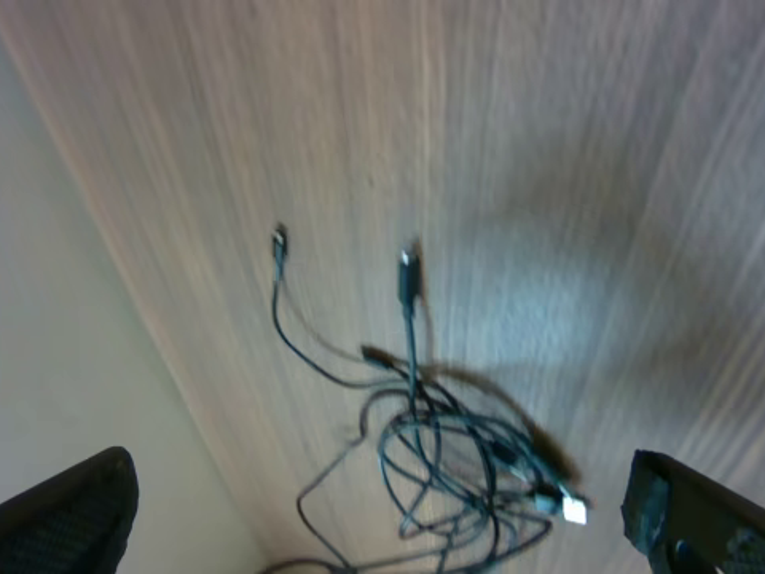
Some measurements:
gripper lateral delta to the pale connector at (572,511): Right 11.2 cm
camera depth of the pale connector at (572,511): 31.5 cm
Image-frame vertical shift to point the fingers at the pale connector at (572,511): Down
